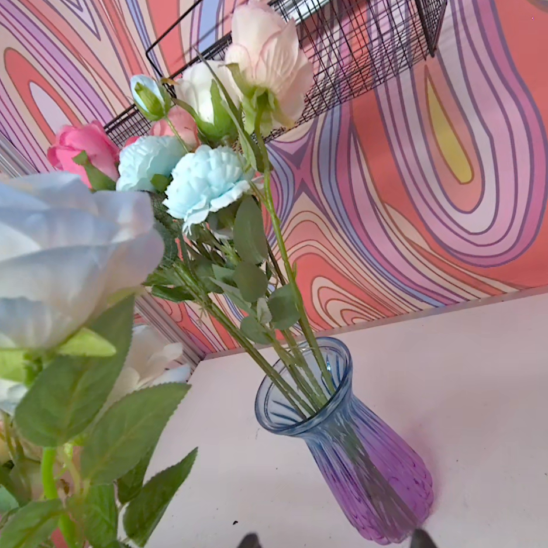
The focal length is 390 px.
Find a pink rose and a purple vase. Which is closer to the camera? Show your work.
Pink rose: at (87, 137), depth ≈ 31.8 cm
Purple vase: at (379, 481), depth ≈ 38.8 cm
Comparison: 31.8 < 38.8
Answer: pink rose
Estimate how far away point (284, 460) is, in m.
0.611
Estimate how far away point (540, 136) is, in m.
0.489
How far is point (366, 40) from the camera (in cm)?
47.9
